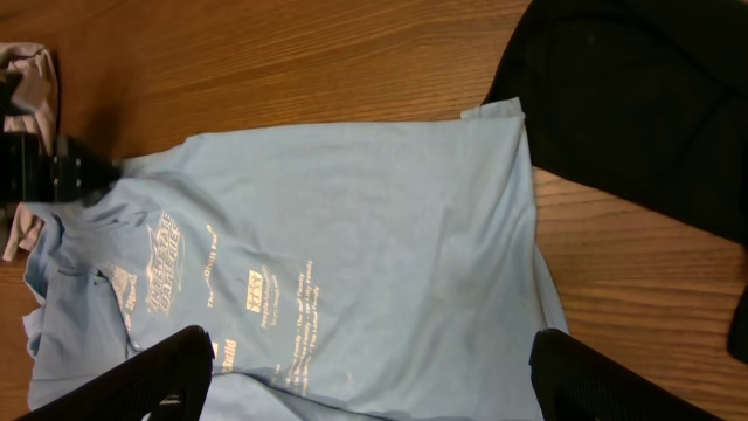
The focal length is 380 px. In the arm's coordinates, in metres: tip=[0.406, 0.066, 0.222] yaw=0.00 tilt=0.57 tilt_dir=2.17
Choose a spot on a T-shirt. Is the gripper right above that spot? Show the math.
T-shirt: pixel (329, 240)
Where the gripper would land: (468, 261)
Gap right in the picture: about -0.129 m
Gap up in the picture: about 0.015 m
Picture right, in the arm's axes = (cos(yaw), sin(yaw)) = (cos(0.00), sin(0.00)) = (1.000, 0.000)
Picture up, in the arm's axes = (-sin(yaw), cos(yaw)) = (0.000, 1.000)
Move = gap right * picture right + gap up * picture up = -0.129 * (1.000, 0.000) + 0.015 * (0.000, 1.000) = (-0.129, 0.015) m
Goal = tip + move = (0.406, 0.066) + (-0.129, 0.015) = (0.277, 0.081) m
Distance to move = sqrt((-0.129)^2 + 0.015^2) = 0.130 m
Lined up (within 0.02 m)? 0.130 >= 0.02, so no
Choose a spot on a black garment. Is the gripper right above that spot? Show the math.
Black garment: pixel (624, 69)
Where the gripper would land: (468, 261)
Gap right in the picture: about 0.108 m
Gap up in the picture: about 0.137 m
Picture right, in the arm's axes = (cos(yaw), sin(yaw)) = (cos(0.00), sin(0.00)) = (1.000, 0.000)
Picture up, in the arm's axes = (-sin(yaw), cos(yaw)) = (0.000, 1.000)
Move = gap right * picture right + gap up * picture up = 0.108 * (1.000, 0.000) + 0.137 * (0.000, 1.000) = (0.108, 0.137) m
Goal = tip + move = (0.406, 0.066) + (0.108, 0.137) = (0.514, 0.203) m
Distance to move = sqrt(0.108^2 + 0.137^2) = 0.174 m
Lined up (within 0.02 m)? 0.174 >= 0.02, so no
